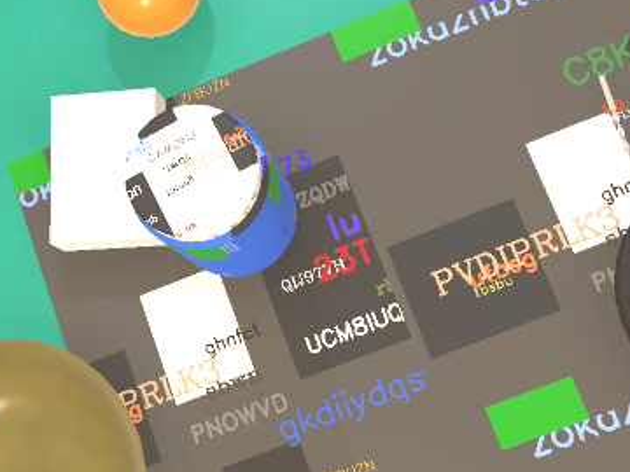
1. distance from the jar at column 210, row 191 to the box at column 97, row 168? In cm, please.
14.3
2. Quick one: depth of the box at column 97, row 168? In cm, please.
74.5
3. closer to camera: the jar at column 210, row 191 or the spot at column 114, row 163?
jar at column 210, row 191
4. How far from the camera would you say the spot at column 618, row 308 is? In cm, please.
71.7
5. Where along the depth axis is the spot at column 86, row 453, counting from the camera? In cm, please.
74.2
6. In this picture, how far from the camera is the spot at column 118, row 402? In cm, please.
70.5
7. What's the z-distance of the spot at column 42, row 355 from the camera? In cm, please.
72.5
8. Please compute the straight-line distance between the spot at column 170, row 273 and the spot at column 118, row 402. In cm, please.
9.2
